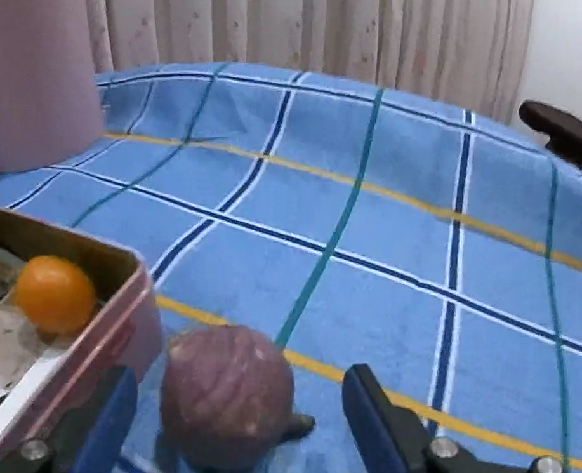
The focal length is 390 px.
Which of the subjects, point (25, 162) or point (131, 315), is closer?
point (131, 315)

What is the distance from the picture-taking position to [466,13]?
1.539 m

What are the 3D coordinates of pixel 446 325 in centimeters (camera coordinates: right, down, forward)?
(8.4, 4.5, 19.3)

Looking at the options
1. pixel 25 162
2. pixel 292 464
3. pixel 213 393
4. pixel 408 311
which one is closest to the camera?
pixel 213 393

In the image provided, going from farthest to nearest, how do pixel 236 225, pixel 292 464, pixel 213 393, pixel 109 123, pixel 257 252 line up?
pixel 109 123, pixel 236 225, pixel 257 252, pixel 292 464, pixel 213 393

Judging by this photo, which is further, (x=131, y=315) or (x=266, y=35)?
(x=266, y=35)

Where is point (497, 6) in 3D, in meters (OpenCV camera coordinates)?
(1.130, -1.224, 1.575)

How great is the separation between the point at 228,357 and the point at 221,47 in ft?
3.568

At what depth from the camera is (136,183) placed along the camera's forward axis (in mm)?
283

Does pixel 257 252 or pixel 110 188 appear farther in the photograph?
pixel 110 188

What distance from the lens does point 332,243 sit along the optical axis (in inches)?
9.46

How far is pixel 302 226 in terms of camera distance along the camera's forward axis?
0.252 metres

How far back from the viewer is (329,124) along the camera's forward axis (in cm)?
31.2

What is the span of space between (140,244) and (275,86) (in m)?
0.196

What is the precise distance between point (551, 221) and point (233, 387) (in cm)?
26.6

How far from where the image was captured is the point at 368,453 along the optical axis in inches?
3.50

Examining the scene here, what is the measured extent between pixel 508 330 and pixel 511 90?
2.366 m

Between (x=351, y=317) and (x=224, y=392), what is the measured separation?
3.94 inches

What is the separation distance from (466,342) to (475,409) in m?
0.040

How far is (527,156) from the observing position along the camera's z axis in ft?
0.864

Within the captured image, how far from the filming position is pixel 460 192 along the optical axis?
0.894ft

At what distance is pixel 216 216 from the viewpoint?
0.254m

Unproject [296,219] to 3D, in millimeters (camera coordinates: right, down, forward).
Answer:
(4, -11, 257)
